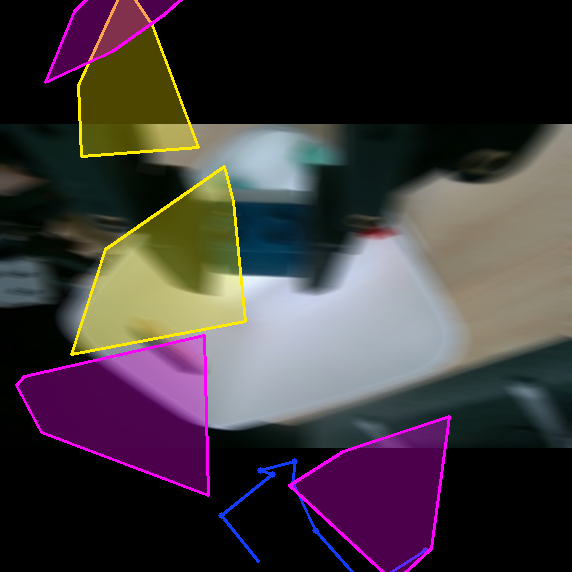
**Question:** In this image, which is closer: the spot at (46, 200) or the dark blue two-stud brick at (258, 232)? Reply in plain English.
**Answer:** Of the two, the spot at (46, 200) and the dark blue two-stud brick at (258, 232), the one nearest the camera is the dark blue two-stud brick at (258, 232).

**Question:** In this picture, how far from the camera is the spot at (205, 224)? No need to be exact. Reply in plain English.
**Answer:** The range from the camera to the spot at (205, 224) is 93mm.

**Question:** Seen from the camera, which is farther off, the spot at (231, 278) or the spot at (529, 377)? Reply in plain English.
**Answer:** Of the spot at (231, 278) and the spot at (529, 377), the more distant from the viewpoint is the spot at (529, 377).

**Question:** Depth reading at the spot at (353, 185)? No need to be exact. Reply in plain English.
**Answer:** The z-distance from the camera to the spot at (353, 185) is 58mm.

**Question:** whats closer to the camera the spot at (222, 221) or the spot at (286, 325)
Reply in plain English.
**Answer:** In the comparison between the spot at (222, 221) and the spot at (286, 325), the closer to the camera is the spot at (222, 221).

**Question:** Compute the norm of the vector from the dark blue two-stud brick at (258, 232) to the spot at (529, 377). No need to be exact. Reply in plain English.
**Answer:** Going straight from the dark blue two-stud brick at (258, 232) to the spot at (529, 377) covers 1566mm.

